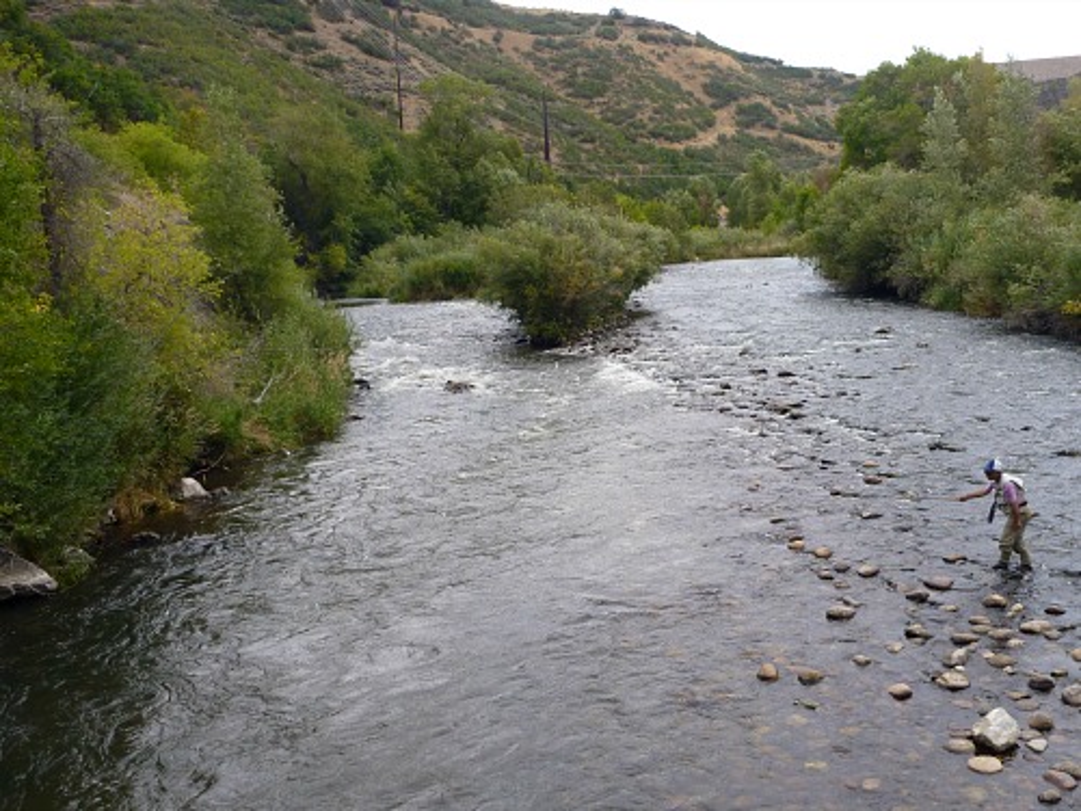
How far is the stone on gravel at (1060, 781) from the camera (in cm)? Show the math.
Edge pixels: (1044, 773), (1077, 787)
Actual size ~ 30.1 cm
Size in pixels = sqrt((1077 - 1044)**2 + (787 - 773)**2) = 36 px
Focal length ~ 900 px
Depth = focal length * actual size / size in pixels = 900 * 30.1 / 36 = 752.5 cm
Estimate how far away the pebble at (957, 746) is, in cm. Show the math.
Edge pixels: (944, 746), (974, 747)
Actual size ~ 28.1 cm
Size in pixels = sqrt((974 - 944)**2 + (747 - 746)**2) = 30 px
Depth = focal length * actual size / size in pixels = 900 * 28.1 / 30 = 843.0 cm
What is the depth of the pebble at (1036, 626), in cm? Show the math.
Edge pixels: (1019, 626), (1053, 626)
Actual size ~ 38.7 cm
Size in pixels = 1053 - 1019 = 34 px
Depth = focal length * actual size / size in pixels = 900 * 38.7 / 34 = 1024.4 cm
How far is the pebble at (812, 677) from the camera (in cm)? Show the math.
Edge pixels: (796, 676), (824, 676)
Actual size ~ 30.8 cm
Size in pixels = 824 - 796 = 28 px
Depth = focal length * actual size / size in pixels = 900 * 30.8 / 28 = 990.0 cm
